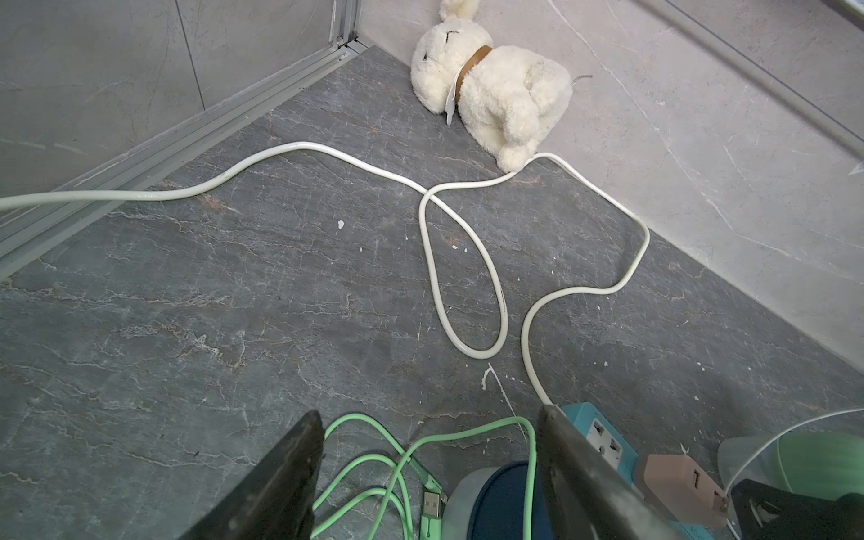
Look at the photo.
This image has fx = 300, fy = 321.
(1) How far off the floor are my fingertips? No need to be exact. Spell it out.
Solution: sixteen centimetres
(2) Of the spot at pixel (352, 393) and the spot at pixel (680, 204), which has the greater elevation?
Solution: the spot at pixel (680, 204)
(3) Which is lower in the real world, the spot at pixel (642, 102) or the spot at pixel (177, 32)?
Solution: the spot at pixel (177, 32)
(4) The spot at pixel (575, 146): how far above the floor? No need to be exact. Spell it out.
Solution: three centimetres
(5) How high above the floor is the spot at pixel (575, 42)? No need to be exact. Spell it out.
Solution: fourteen centimetres
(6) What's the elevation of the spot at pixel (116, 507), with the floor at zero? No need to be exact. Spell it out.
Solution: zero centimetres
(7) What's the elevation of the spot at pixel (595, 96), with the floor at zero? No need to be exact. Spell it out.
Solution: ten centimetres
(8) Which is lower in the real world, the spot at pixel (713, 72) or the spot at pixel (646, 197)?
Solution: the spot at pixel (646, 197)
